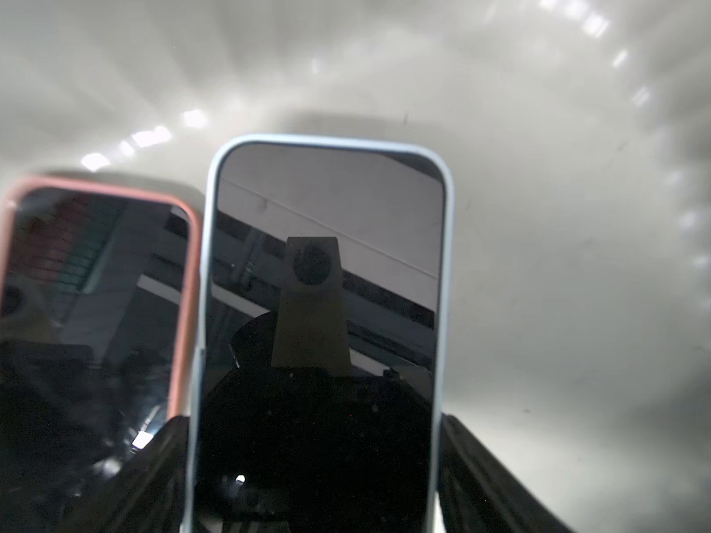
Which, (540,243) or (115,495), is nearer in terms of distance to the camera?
(115,495)

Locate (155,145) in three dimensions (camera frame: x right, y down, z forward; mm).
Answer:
(-73, -41, 100)

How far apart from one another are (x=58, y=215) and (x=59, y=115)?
0.112ft

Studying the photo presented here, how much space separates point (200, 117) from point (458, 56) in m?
0.102

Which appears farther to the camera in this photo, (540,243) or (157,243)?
(540,243)

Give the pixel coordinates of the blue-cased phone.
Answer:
(325, 277)

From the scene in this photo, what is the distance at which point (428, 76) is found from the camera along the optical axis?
12.1 centimetres

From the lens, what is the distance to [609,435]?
0.141 metres

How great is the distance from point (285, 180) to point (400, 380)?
0.062 metres

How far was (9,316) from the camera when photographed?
9.8cm

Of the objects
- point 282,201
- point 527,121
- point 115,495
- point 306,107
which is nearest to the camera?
point 115,495

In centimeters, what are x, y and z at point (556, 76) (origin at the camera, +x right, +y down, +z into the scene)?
(8.0, -7.2, 13.1)

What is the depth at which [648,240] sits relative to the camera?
5.50 inches

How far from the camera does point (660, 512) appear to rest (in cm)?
14.5

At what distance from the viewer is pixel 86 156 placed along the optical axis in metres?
0.097

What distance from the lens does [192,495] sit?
75 mm

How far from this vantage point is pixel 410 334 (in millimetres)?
88

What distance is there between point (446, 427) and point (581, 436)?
0.085 m
